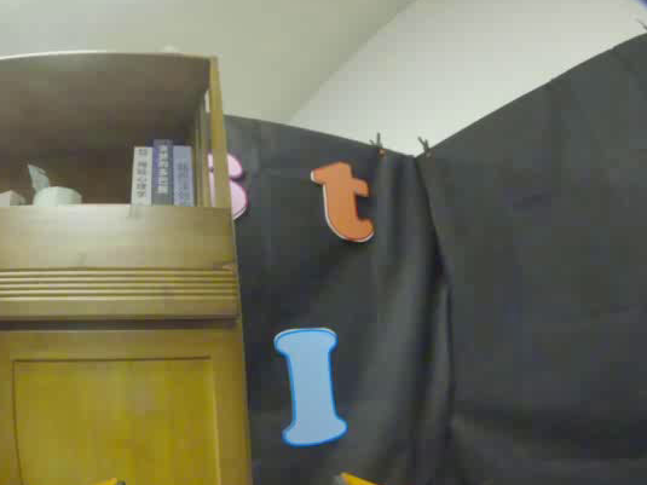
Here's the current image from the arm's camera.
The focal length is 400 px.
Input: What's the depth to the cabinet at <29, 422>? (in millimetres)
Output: 259
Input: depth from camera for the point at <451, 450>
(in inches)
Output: 37.3
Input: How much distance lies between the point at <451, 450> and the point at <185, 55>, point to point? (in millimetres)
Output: 1299
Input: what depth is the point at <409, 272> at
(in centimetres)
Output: 114.9
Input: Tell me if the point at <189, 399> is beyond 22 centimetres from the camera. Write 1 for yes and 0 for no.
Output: 1
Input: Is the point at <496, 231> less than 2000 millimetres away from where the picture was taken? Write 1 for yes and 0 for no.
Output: 1
